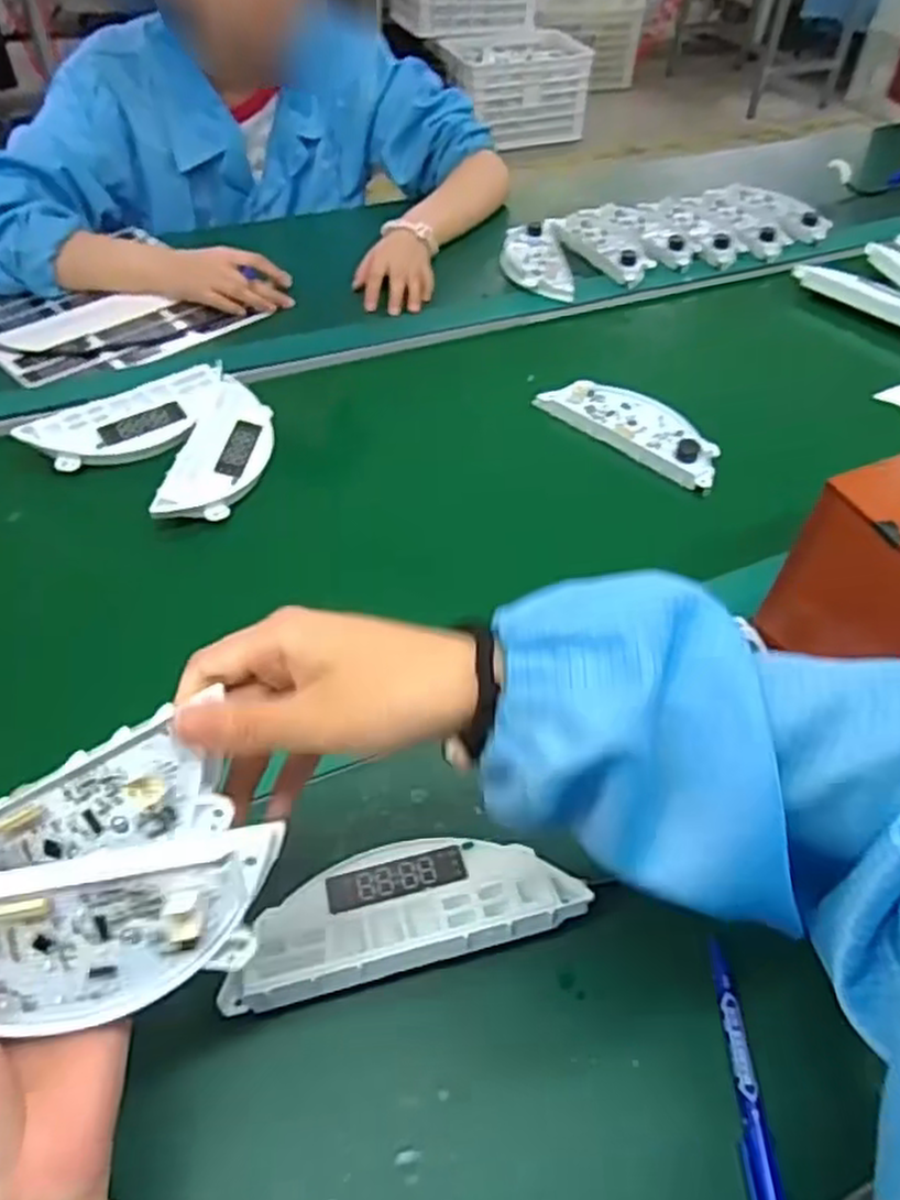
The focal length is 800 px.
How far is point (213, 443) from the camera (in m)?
0.671
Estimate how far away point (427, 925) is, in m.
0.409
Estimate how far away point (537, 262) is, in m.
0.932
